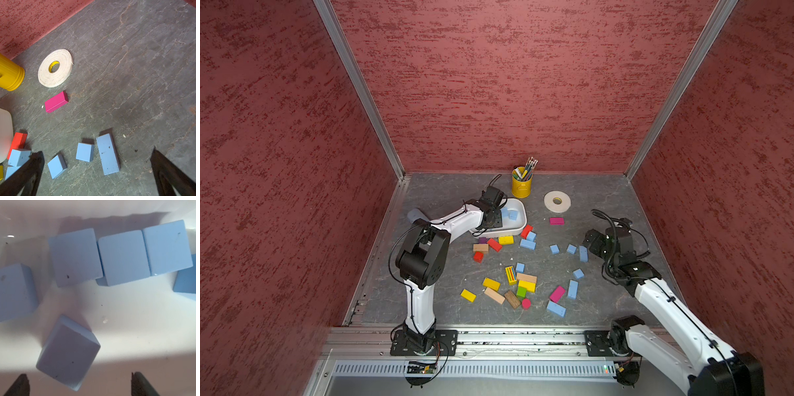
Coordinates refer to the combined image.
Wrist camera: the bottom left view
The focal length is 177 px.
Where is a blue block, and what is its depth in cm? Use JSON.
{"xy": [67, 351], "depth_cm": 10.8}
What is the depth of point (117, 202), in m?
0.107
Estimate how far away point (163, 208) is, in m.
0.118
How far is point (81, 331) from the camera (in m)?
0.115
